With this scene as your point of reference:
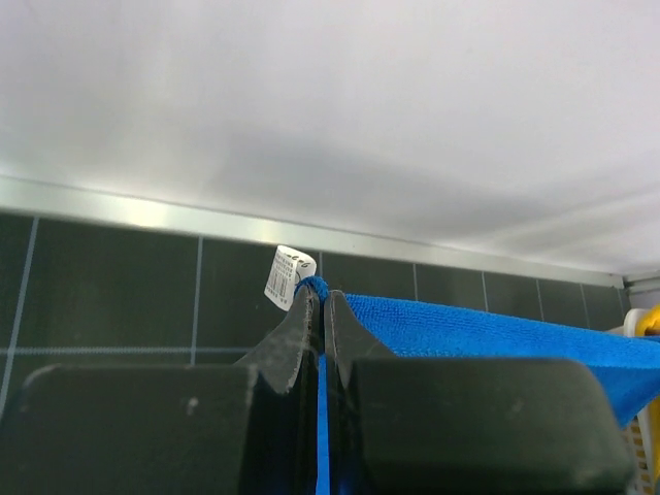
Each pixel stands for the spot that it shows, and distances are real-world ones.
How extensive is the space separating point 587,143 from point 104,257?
32.5 centimetres

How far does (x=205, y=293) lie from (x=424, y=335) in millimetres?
171

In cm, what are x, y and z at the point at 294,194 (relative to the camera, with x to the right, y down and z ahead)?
(-2.8, -4.2, 30.5)

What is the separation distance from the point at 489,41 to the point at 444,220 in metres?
0.215

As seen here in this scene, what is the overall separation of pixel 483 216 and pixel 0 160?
360 millimetres

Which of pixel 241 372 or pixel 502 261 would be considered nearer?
pixel 241 372

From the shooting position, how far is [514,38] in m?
0.168

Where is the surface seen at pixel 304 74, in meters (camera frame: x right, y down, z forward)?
(-0.012, -0.080, 0.184)

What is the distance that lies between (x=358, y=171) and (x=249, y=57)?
0.120 metres

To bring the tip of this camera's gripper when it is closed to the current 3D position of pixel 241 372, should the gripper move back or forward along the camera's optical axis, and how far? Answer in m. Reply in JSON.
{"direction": "back", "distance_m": 0.114}

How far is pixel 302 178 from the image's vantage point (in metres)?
0.282

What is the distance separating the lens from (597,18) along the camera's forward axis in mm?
159

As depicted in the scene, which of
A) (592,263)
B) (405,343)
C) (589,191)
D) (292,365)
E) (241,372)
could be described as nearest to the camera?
(241,372)

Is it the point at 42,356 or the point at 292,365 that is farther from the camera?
the point at 42,356

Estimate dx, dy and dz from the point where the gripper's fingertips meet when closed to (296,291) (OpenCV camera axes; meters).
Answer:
(-0.010, -0.002, 0.013)

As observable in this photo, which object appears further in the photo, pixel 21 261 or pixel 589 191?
pixel 589 191

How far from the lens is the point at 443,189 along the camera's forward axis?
30.9 centimetres

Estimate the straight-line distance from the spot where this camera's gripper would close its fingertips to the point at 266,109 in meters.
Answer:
0.112

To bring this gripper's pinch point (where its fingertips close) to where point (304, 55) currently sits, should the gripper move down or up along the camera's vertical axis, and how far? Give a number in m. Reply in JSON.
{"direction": "up", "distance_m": 0.102}

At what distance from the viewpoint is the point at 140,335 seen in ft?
0.898

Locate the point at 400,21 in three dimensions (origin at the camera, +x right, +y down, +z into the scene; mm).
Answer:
(27, -90, 157)

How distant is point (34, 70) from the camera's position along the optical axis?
175mm

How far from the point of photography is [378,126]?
0.226 meters

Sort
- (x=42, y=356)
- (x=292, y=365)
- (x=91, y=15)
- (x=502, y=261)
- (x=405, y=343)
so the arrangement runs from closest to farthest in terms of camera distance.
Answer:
(x=292, y=365) → (x=91, y=15) → (x=405, y=343) → (x=42, y=356) → (x=502, y=261)

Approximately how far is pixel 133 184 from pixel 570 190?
0.329m

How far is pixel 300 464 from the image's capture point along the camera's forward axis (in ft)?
0.219

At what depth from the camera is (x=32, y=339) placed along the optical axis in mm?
243
